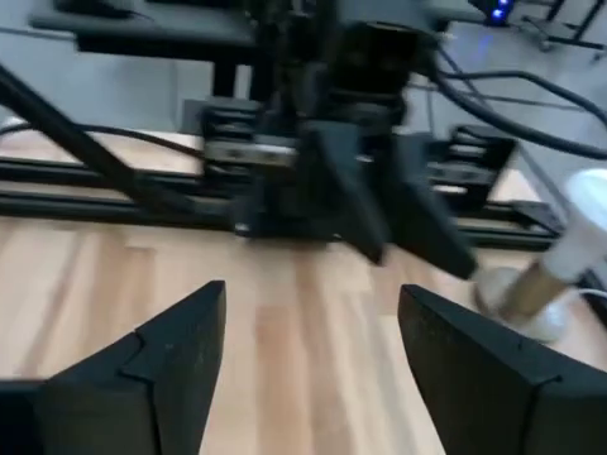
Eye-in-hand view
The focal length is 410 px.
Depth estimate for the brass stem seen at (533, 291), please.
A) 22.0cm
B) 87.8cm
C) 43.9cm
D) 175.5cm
C
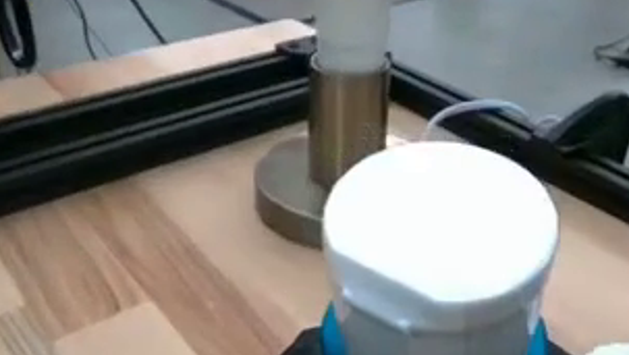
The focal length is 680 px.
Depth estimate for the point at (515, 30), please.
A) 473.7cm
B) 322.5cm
B
